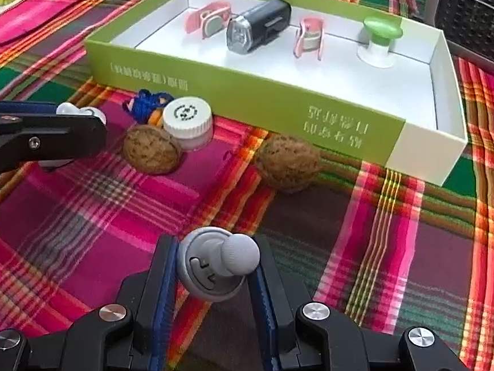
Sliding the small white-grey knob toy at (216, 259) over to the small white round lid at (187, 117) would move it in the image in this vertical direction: up.
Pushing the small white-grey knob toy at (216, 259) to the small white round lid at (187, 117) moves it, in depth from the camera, farther
